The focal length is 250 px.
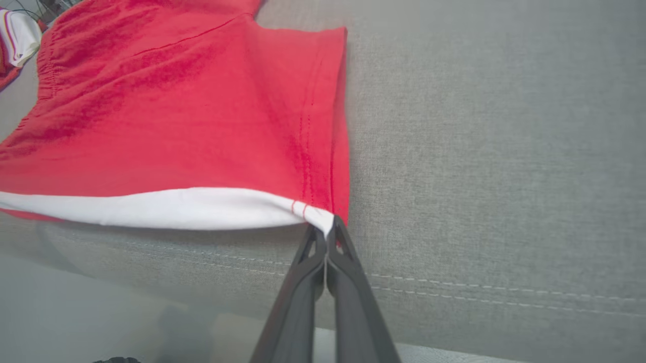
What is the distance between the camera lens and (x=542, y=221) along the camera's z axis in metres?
0.118

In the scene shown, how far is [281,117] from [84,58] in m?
0.229

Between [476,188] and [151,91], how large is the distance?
0.246 metres

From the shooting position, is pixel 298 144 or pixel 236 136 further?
pixel 236 136

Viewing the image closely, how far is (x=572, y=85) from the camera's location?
137 millimetres

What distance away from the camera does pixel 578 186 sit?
0.390 feet

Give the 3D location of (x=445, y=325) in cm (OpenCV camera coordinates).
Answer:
(6.0, 6.1, 12.0)

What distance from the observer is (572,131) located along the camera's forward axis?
0.129m

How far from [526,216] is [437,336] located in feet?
0.244

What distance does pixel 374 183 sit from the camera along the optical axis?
0.480 ft

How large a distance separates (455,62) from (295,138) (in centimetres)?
11.6

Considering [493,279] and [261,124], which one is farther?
[261,124]

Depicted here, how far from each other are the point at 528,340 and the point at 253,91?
21.7 centimetres

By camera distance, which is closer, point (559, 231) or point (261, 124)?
point (559, 231)

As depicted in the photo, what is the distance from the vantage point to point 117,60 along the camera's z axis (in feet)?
0.688

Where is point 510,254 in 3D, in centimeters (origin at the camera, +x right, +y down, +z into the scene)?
(9.2, 2.6, 11.8)

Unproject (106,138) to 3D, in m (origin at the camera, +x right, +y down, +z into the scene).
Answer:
(-0.168, -0.048, 0.188)

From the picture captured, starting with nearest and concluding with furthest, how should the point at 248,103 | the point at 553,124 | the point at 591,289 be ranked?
the point at 591,289 < the point at 553,124 < the point at 248,103

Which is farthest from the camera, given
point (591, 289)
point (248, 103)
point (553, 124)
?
point (248, 103)

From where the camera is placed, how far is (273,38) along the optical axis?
0.611 feet

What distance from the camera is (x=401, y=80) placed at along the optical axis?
0.532 feet

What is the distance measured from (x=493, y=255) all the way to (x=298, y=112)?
133 millimetres

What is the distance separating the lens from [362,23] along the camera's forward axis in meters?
0.187
